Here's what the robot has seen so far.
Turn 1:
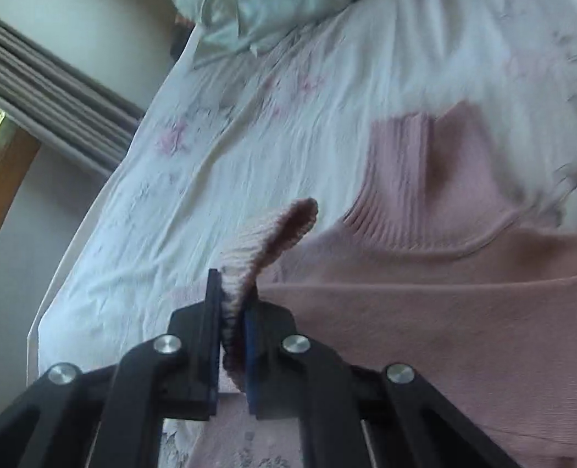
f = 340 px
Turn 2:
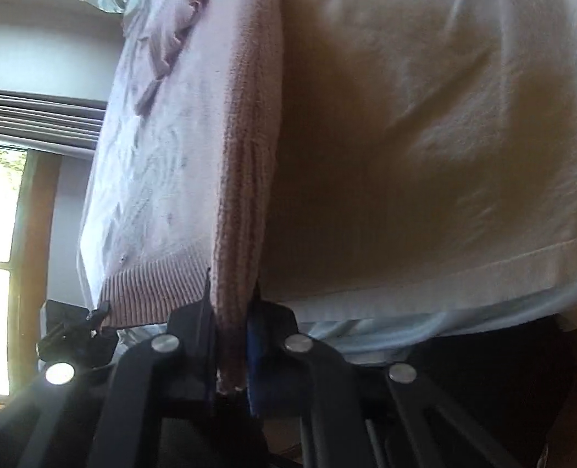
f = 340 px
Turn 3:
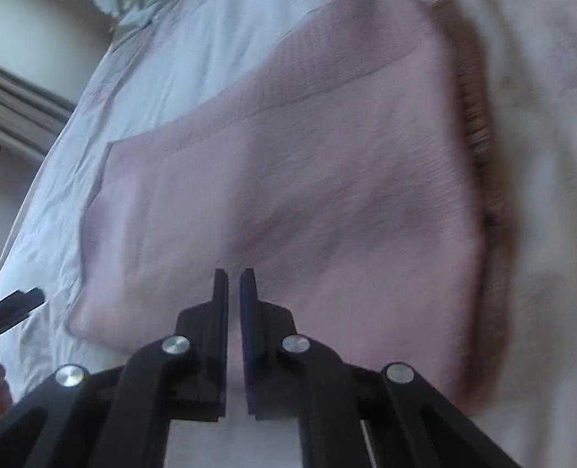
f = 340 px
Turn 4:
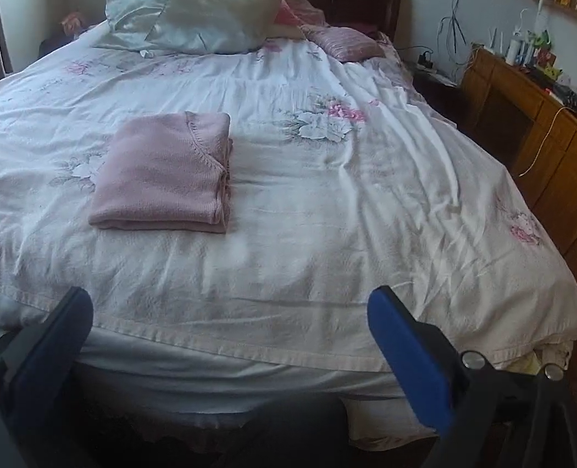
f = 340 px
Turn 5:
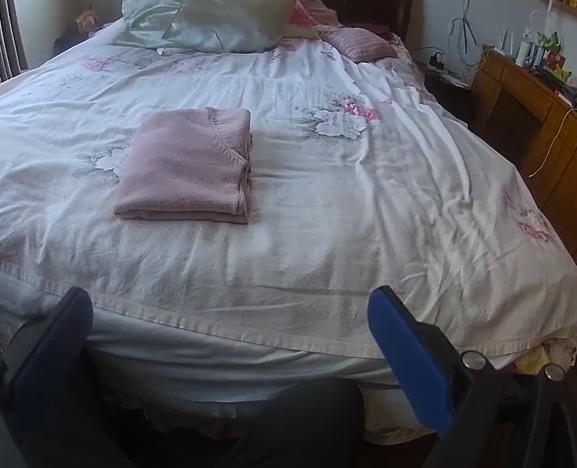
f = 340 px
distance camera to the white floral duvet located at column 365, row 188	62.2 centimetres
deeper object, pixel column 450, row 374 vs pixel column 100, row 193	pixel column 100, row 193
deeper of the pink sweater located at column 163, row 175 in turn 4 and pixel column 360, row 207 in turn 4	pixel column 360, row 207 in turn 4
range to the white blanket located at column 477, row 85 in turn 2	11.3 centimetres
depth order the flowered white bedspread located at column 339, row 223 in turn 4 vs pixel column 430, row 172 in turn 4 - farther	pixel column 430, row 172 in turn 4
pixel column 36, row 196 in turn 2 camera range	134.1 centimetres
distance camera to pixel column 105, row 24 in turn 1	124.2 centimetres
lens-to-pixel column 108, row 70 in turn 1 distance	125.8 centimetres
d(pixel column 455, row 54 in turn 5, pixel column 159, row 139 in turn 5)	243.7 centimetres
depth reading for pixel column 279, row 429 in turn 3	16.0 centimetres
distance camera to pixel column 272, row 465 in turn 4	33.7 centimetres
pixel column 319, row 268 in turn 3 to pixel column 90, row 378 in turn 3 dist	12.0 centimetres
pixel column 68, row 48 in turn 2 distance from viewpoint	156.7 centimetres
